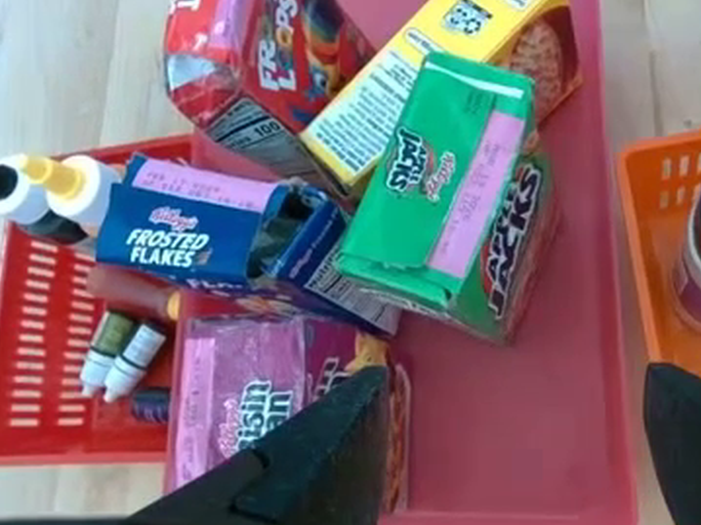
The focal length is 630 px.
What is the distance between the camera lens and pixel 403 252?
188 mm

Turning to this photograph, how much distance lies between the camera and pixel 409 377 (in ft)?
0.99

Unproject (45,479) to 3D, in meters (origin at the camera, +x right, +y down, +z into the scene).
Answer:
(-0.165, 0.120, 0.375)

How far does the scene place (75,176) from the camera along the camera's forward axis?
278mm

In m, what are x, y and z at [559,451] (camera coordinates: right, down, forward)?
(0.092, 0.084, 0.267)

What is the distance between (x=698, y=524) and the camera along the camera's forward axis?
79mm

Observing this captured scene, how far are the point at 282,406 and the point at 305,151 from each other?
0.386ft

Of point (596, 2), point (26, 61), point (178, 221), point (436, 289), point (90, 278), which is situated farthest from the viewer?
point (26, 61)

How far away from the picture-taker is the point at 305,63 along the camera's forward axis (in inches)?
10.77

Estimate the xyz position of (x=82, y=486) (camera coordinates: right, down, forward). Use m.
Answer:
(-0.142, 0.121, 0.364)

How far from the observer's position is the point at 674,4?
29.4 cm

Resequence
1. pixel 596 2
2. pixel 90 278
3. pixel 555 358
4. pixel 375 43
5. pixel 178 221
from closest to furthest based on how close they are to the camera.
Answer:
1. pixel 178 221
2. pixel 596 2
3. pixel 555 358
4. pixel 375 43
5. pixel 90 278

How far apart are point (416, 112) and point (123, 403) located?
24.8 centimetres

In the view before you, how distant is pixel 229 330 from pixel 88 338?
0.659 feet

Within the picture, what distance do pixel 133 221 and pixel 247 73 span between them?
67mm

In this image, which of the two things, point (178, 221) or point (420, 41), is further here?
point (420, 41)

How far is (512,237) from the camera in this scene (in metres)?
0.22

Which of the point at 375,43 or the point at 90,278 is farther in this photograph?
the point at 90,278

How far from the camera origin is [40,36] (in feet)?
1.52

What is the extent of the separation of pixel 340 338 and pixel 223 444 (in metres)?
0.05

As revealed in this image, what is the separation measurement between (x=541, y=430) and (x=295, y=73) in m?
0.19

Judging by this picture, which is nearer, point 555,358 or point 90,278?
point 555,358

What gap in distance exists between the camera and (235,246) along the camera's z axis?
0.669 feet
